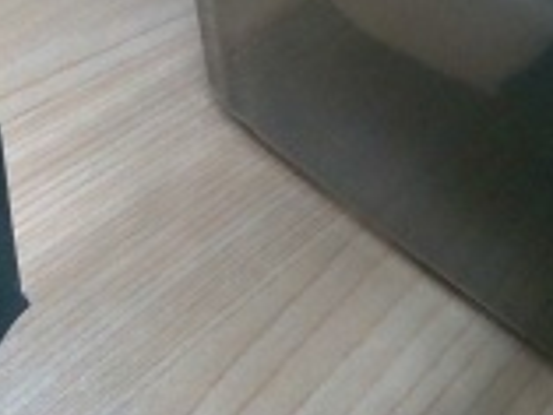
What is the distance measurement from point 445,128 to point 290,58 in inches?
1.64

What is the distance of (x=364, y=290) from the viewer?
0.172 metres

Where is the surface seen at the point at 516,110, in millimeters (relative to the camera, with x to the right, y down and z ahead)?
(39, -16, 121)

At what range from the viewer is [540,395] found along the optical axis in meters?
0.159

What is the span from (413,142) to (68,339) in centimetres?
8.1

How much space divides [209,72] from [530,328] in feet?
0.319

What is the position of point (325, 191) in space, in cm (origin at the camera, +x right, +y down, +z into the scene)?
(1.2, -0.4, 18.7)

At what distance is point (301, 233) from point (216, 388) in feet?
0.135

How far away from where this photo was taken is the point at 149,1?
22.4 centimetres

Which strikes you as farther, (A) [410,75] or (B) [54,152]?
(B) [54,152]

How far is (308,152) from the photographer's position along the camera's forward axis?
180mm

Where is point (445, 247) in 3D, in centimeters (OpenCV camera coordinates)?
(3.7, 0.9, 16.6)

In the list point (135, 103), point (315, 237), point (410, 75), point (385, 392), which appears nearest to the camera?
point (410, 75)

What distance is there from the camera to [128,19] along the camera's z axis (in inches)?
8.61

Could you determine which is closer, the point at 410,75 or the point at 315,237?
the point at 410,75

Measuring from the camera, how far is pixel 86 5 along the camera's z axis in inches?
8.73

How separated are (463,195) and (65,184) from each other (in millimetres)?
94

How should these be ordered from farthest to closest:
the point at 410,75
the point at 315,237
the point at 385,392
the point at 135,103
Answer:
1. the point at 135,103
2. the point at 315,237
3. the point at 385,392
4. the point at 410,75

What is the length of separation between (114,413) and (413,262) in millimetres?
72

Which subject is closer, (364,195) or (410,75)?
(410,75)

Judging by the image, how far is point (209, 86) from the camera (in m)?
0.205

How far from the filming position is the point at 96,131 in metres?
0.194

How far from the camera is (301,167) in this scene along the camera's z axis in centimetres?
18.6
